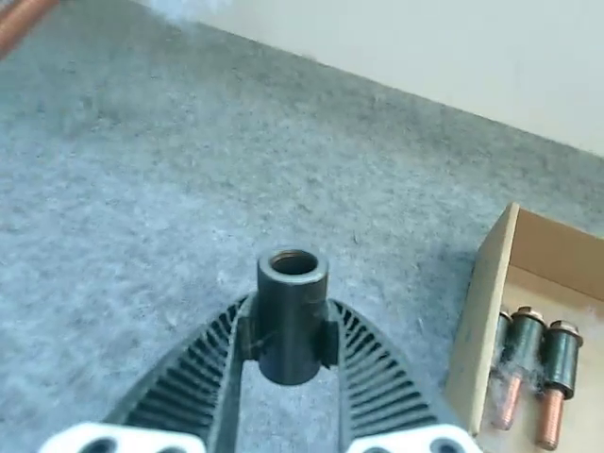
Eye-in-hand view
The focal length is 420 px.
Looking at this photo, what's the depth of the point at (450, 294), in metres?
It's roughly 0.278 m from the lens.
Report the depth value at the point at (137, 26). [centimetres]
It's 45.4 cm away.
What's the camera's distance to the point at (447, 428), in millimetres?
About 77 mm from the camera.
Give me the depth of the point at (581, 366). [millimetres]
It's about 254 mm away.
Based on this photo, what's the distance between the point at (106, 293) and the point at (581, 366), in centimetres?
roughly 28.3 cm
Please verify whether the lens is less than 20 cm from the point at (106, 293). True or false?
false
